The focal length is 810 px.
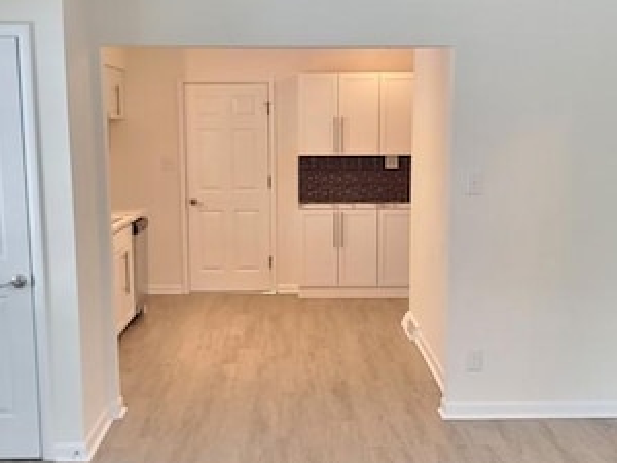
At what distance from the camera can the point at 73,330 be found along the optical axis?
3925mm

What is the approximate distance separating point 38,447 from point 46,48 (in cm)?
191

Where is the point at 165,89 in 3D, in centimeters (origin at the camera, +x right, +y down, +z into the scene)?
(-140, -138, 811)

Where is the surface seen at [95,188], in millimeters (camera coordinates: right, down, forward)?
(-1132, -223, 4349)

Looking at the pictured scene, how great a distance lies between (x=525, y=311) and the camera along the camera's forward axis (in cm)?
454

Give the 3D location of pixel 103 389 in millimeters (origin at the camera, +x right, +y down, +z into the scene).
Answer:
(-1131, 879, 4432)

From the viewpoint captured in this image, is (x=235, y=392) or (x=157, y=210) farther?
(x=157, y=210)

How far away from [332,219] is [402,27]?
12.0 ft

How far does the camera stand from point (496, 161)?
445 centimetres

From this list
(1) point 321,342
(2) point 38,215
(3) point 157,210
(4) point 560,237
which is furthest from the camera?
(3) point 157,210

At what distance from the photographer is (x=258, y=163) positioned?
8214 millimetres

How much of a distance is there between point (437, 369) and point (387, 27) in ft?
7.39

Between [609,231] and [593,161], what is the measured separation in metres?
0.40

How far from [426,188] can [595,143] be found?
1.35 m

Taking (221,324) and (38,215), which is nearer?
(38,215)

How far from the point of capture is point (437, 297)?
531cm

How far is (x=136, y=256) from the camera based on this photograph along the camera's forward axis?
285 inches

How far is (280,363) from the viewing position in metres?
5.74

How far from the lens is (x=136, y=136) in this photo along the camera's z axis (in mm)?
8148

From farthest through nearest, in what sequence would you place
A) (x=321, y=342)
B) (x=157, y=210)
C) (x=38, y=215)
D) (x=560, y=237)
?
1. (x=157, y=210)
2. (x=321, y=342)
3. (x=560, y=237)
4. (x=38, y=215)

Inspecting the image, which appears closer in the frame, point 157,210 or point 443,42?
point 443,42

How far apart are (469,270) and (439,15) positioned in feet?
4.50

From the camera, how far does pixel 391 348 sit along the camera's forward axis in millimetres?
6123
